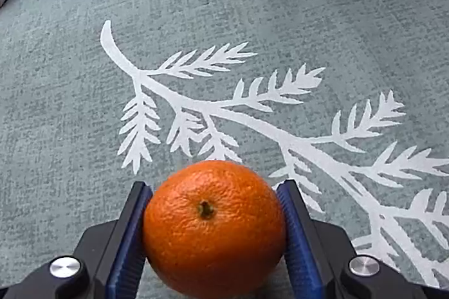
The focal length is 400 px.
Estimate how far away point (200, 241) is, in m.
0.09
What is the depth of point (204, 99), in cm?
17.8
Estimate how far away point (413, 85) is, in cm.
15.8
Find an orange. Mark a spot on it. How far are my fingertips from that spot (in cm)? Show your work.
Where the fingertips would meet: at (217, 199), depth ~ 12.9 cm
Orange: at (212, 222), depth ~ 9.2 cm
Ahead = object depth - fingertip depth = 9.2 - 12.9 = -3.7 cm
Right of the fingertips ~ -0.2 cm
Down from the fingertips ~ -0.5 cm
Distance = sqrt(ahead**2 + right**2 + down**2) = sqrt((-3.7)**2 + (-0.2)**2 + (-0.5)**2) = 3.7 cm
